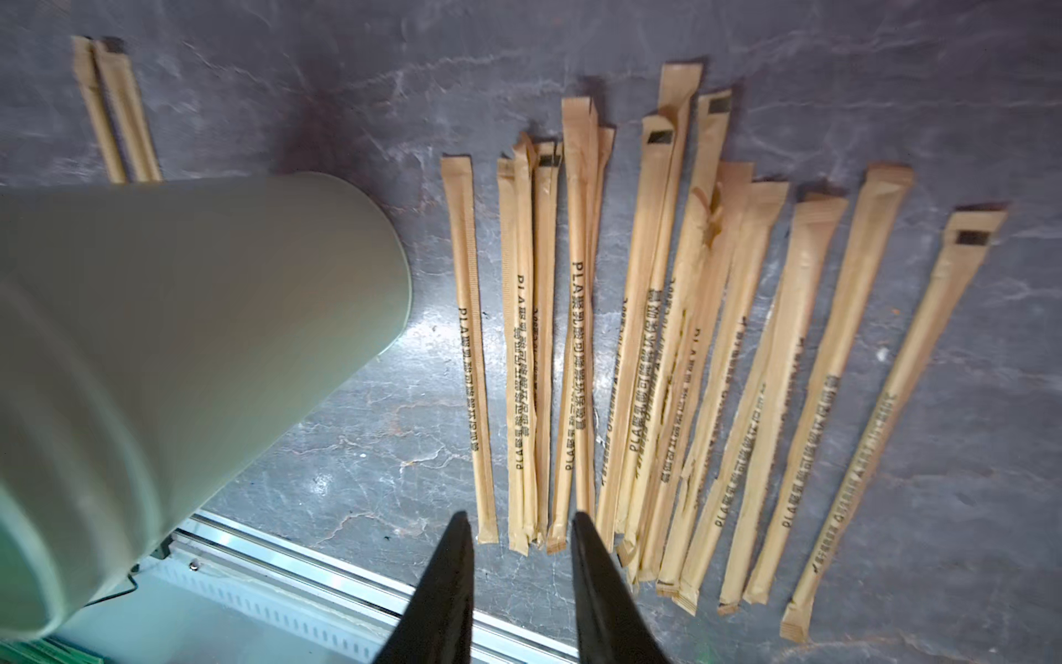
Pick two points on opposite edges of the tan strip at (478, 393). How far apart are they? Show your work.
Real span ≈ 24.0 cm
Edges: (455, 156), (493, 542)
Span in the image = √((493 − 455)² + (542 − 156)²) = 388 px
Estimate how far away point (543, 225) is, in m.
0.183
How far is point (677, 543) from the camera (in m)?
0.231
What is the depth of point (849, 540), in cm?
21.0
